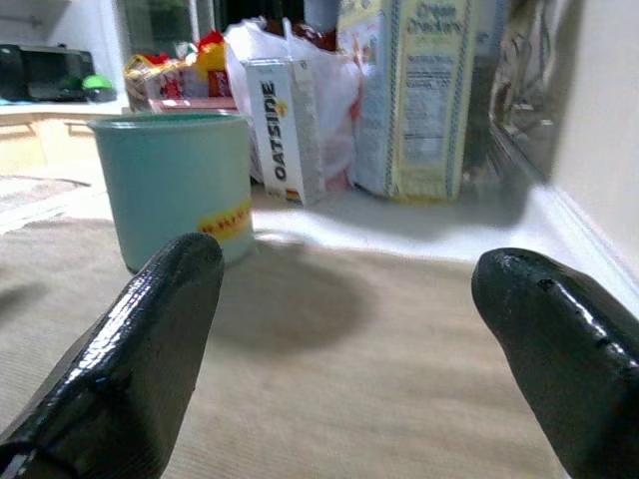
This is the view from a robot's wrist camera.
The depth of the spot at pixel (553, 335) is seven centimetres.
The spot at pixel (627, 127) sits fifteen centimetres from the camera.
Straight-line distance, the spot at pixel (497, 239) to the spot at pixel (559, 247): six centimetres.
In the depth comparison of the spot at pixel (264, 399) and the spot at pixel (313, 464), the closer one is the spot at pixel (313, 464).
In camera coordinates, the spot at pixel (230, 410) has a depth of twelve centimetres.
